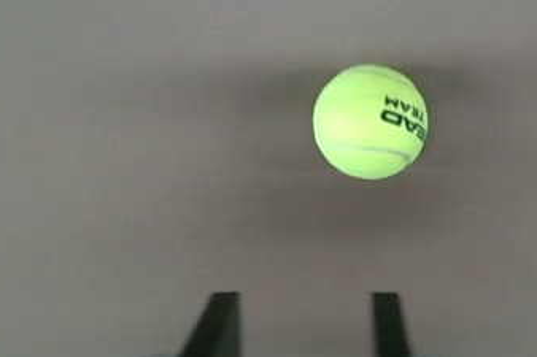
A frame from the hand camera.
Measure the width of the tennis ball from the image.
62 mm.

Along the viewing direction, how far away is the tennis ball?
327 mm.

